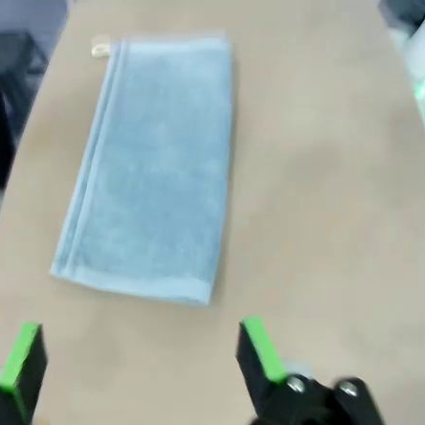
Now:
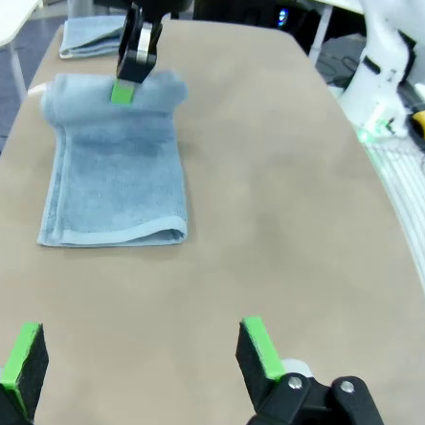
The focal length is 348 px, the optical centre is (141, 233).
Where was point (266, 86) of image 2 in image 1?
[326, 26]
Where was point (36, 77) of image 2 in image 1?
out of view
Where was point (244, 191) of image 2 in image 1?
[289, 142]
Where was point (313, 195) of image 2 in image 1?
[360, 156]
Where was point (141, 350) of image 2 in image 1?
[165, 297]
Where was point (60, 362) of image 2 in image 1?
[89, 301]
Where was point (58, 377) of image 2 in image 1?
[86, 315]
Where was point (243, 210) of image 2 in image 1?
[285, 162]
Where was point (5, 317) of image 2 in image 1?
[40, 253]
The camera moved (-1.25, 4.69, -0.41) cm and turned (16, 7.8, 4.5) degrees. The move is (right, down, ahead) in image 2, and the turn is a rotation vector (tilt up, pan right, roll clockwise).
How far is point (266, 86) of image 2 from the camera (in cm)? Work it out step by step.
Same point in image 1: (326, 26)
Lens distortion: too large to triangulate
Depth ≈ 59.1 cm
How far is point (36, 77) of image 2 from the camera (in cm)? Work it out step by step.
Same point in image 1: out of view, so can't triangulate
Depth ≈ 61.7 cm
